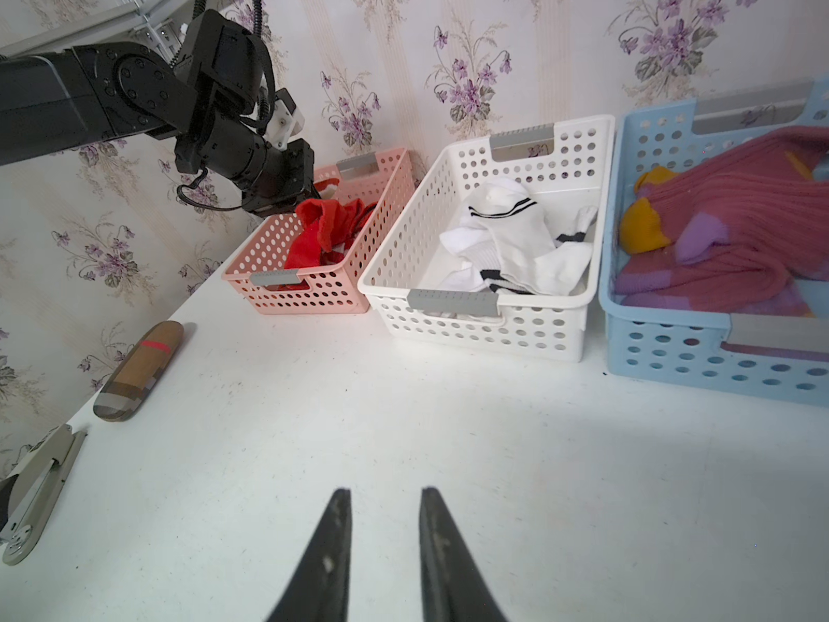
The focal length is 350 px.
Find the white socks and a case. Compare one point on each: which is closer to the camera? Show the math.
White socks: pixel (513, 243), depth ≈ 34.3 cm
Case: pixel (139, 371), depth ≈ 50.1 cm
Depths: 34.3 < 50.1
Answer: white socks
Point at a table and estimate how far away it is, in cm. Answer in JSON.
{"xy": [363, 420], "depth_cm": 34.3}
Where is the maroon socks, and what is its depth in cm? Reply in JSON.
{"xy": [767, 226], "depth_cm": 24.8}
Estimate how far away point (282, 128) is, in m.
0.44
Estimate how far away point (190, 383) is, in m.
0.49
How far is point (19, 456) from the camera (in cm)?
54.6
